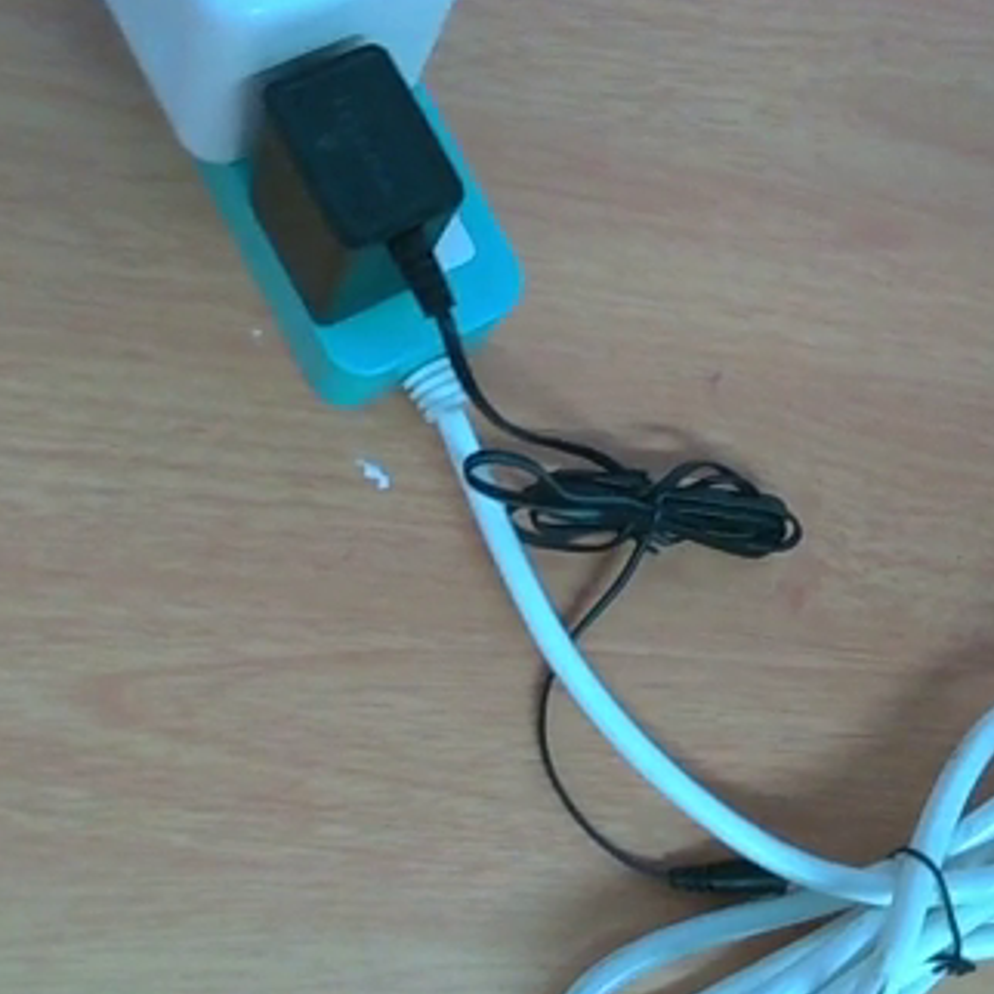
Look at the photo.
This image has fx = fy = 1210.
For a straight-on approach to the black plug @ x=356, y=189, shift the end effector 2.0 cm to the left and 1.5 cm up.
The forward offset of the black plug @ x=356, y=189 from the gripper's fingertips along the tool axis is 13.9 cm.
